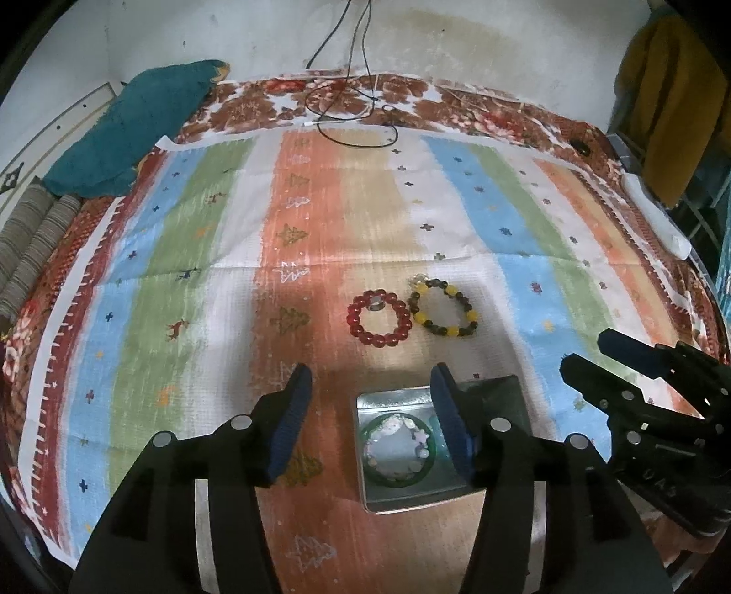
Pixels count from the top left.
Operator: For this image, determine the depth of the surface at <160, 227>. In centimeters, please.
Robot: approximately 34.8 centimeters
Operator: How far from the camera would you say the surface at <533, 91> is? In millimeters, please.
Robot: approximately 722 millimeters
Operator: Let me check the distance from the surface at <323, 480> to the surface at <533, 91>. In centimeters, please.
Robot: approximately 129.2 centimeters
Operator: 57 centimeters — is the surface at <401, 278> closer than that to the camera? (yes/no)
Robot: yes
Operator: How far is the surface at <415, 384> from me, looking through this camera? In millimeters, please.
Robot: approximately 268 millimeters
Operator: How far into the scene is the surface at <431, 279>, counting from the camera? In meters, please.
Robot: approximately 0.341 meters
